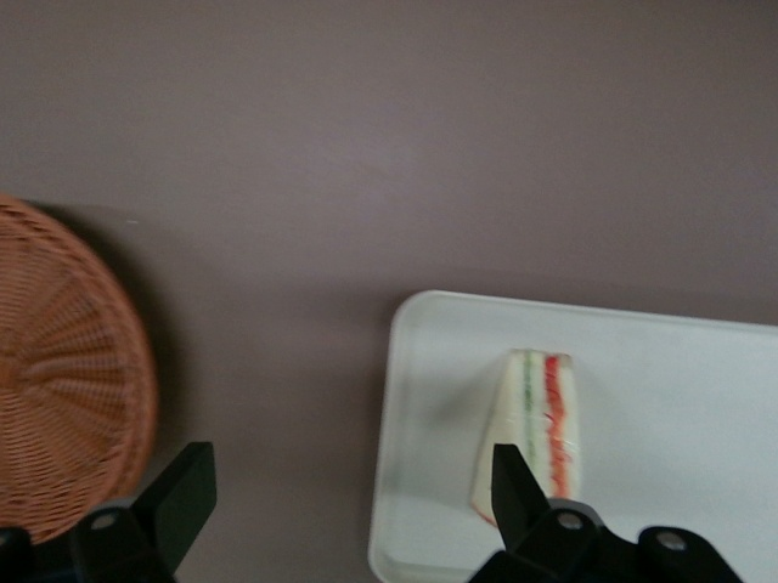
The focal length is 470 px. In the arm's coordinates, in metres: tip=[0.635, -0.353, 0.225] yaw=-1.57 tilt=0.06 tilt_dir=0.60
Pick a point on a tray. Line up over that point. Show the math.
Tray: pixel (681, 401)
Going straight down, the gripper lands at: (384, 329)
Gap right in the picture ~ 0.242 m
Gap up in the picture ~ -0.060 m
Picture right, in the arm's axes = (cos(yaw), sin(yaw)) = (cos(-1.57), sin(-1.57)) = (0.001, -1.000)
Picture up, in the arm's axes = (-sin(yaw), cos(yaw)) = (1.000, 0.001)
Move = gap right * picture right + gap up * picture up = 0.242 * (0.001, -1.000) + (-0.060) * (1.000, 0.001) = (-0.060, -0.242) m
New position = tip + move = (0.635, -0.353) + (-0.060, -0.242) = (0.575, -0.595) m
Length of the move = sqrt((-0.060)**2 + (-0.242)**2) = 0.249 m
Lined up already (within 0.02 m)? 0.249 >= 0.02, so no
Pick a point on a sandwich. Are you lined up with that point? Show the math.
Sandwich: pixel (537, 428)
Going straight down, the gripper lands at: (384, 329)
Gap right in the picture ~ 0.114 m
Gap up in the picture ~ -0.066 m
Picture right, in the arm's axes = (cos(yaw), sin(yaw)) = (cos(-1.57), sin(-1.57)) = (0.001, -1.000)
Picture up, in the arm's axes = (-sin(yaw), cos(yaw)) = (1.000, 0.001)
Move = gap right * picture right + gap up * picture up = 0.114 * (0.001, -1.000) + (-0.066) * (1.000, 0.001) = (-0.066, -0.114) m
New position = tip + move = (0.635, -0.353) + (-0.066, -0.114) = (0.569, -0.467) m
Length of the move = sqrt((-0.066)**2 + (-0.114)**2) = 0.132 m
Lined up (within 0.02 m)? 0.132 >= 0.02, so no
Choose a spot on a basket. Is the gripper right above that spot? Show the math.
Basket: pixel (60, 375)
Going straight down, the gripper lands at: (384, 329)
Gap right in the picture ~ -0.264 m
Gap up in the picture ~ -0.034 m
Picture right, in the arm's axes = (cos(yaw), sin(yaw)) = (cos(-1.57), sin(-1.57)) = (0.001, -1.000)
Picture up, in the arm's axes = (-sin(yaw), cos(yaw)) = (1.000, 0.001)
Move = gap right * picture right + gap up * picture up = -0.264 * (0.001, -1.000) + (-0.034) * (1.000, 0.001) = (-0.034, 0.264) m
New position = tip + move = (0.635, -0.353) + (-0.034, 0.264) = (0.601, -0.089) m
Length of the move = sqrt((-0.034)**2 + 0.264**2) = 0.266 m
Lined up (within 0.02 m)? 0.266 >= 0.02, so no
